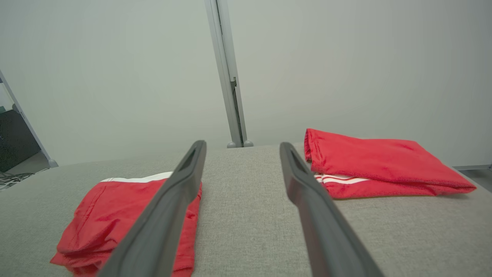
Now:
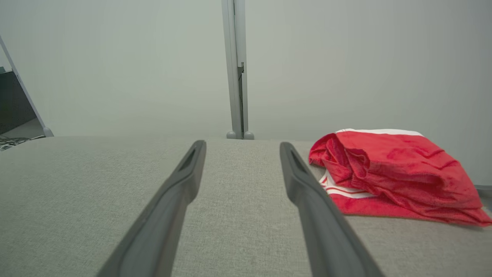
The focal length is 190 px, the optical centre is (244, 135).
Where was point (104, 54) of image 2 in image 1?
[104, 83]
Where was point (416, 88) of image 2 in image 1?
[397, 81]
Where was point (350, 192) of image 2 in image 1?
[344, 179]
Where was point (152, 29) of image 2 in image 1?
[148, 56]
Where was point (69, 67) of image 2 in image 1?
[71, 99]
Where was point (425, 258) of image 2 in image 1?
[417, 227]
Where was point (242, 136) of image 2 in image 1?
[242, 145]
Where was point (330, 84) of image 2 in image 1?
[318, 87]
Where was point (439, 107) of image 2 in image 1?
[422, 96]
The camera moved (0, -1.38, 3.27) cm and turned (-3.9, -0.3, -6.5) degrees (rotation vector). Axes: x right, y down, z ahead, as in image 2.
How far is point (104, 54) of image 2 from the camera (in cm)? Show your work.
In image 1: (104, 83)
Lens distortion: small
Corrected for the turn = (104, 83) rotated by (3.9, 0.3, 6.5) degrees = (110, 53)
Parallax in x = 110 - 104 = 6 px, too small to triangulate
Depth ≈ 69.7 cm
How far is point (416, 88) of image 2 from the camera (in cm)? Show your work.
In image 1: (397, 81)
Lens distortion: too large to triangulate
Depth ≈ 57.0 cm
